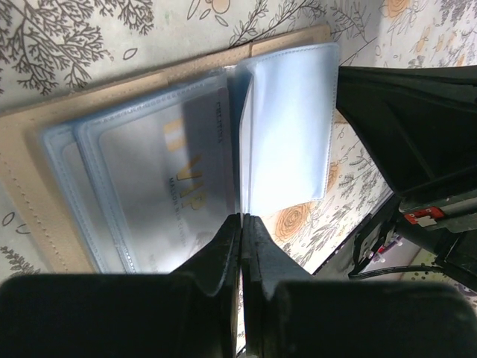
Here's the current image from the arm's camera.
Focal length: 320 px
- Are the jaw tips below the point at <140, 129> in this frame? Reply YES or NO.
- YES
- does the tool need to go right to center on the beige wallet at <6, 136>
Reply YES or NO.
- NO
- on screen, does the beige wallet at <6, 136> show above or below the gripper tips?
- above
